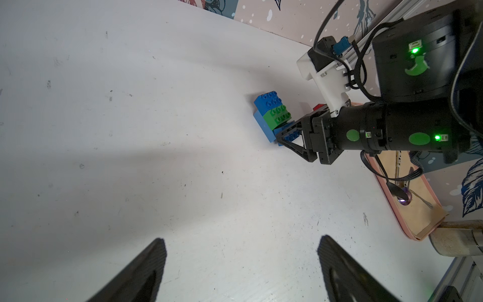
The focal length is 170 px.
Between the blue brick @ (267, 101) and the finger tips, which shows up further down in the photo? The finger tips are further down in the photo.
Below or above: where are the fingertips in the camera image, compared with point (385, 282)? In the camera image, the fingertips are above point (385, 282).
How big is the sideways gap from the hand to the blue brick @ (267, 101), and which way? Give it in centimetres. From here, 5.2 cm to the right.
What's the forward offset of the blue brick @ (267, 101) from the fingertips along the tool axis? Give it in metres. Close to 0.264 m.
